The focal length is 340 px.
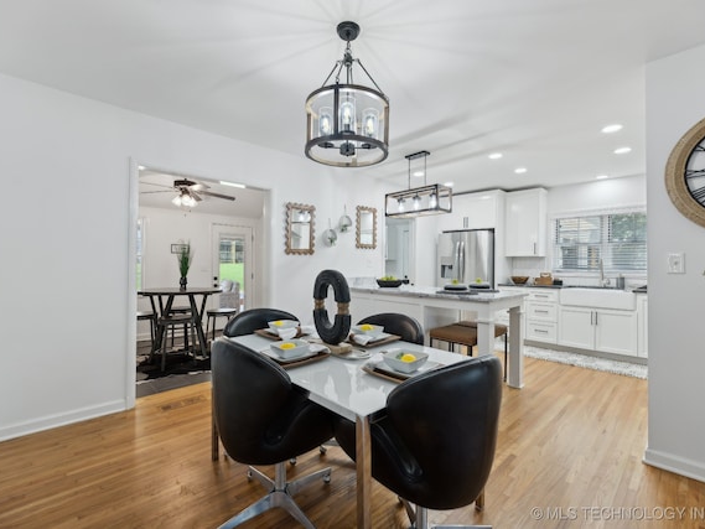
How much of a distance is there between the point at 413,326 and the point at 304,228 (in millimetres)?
2299

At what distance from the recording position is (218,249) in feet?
20.9

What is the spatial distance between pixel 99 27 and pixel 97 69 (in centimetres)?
51

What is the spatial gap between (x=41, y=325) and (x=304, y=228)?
243 cm

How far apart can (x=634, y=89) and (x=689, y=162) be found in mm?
797

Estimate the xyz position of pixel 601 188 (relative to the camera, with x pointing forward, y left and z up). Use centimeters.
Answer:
(476, -350, 106)

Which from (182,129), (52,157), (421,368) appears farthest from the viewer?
(182,129)

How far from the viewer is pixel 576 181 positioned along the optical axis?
4840mm

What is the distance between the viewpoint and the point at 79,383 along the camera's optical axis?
2645 mm

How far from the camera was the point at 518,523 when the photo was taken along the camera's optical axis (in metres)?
1.55

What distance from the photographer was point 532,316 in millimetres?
4819

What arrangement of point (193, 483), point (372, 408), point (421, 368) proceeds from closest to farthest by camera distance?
point (372, 408), point (421, 368), point (193, 483)

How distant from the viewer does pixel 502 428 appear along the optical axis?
247 cm

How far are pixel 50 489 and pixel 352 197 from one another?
380 centimetres

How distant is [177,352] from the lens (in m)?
4.58

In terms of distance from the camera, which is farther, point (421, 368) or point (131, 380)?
point (131, 380)

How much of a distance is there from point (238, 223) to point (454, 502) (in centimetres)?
625

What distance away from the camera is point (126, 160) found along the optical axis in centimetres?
284

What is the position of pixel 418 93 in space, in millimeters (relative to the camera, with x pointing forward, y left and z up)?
(2510, -484, 1253)

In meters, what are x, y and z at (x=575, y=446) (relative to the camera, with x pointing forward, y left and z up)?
(2.21, -1.45, -1.19)

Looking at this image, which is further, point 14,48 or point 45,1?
point 14,48

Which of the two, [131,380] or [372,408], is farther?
[131,380]

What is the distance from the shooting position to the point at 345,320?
176 centimetres
